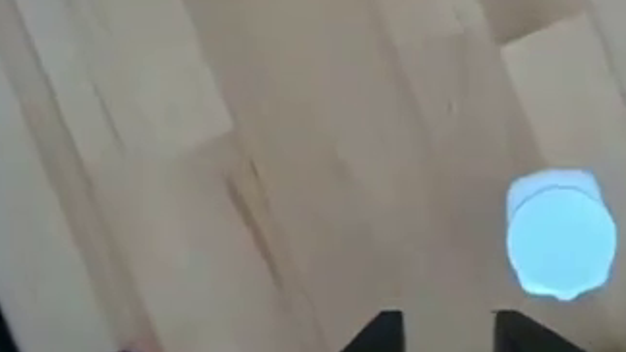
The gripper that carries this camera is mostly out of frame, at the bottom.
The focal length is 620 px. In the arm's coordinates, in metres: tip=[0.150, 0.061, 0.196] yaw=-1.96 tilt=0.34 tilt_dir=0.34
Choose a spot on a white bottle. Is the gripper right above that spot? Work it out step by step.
White bottle: at (561, 221)
Going straight down, the gripper lands at: (504, 244)
Offset right in the image ≈ 0.019 m
Offset up in the image ≈ 0.009 m
Image right, in the arm's axes = (cos(yaw), sin(yaw)) = (cos(-1.96), sin(-1.96)) = (-0.379, -0.925)
Image up, in the arm's axes = (-sin(yaw), cos(yaw)) = (0.925, -0.379)
Move = offset right · image right + offset up · image up = 0.019 · (-0.379, -0.925) + 0.009 · (0.925, -0.379) = (0.001, -0.021) m
Target = tip + move = (0.150, 0.061) + (0.001, -0.021) = (0.151, 0.040) m
Distance to move = √(0.001² + (-0.021)²) = 0.021 m
Lined up (within 0.02 m)? 0.021 ≥ 0.02, so no
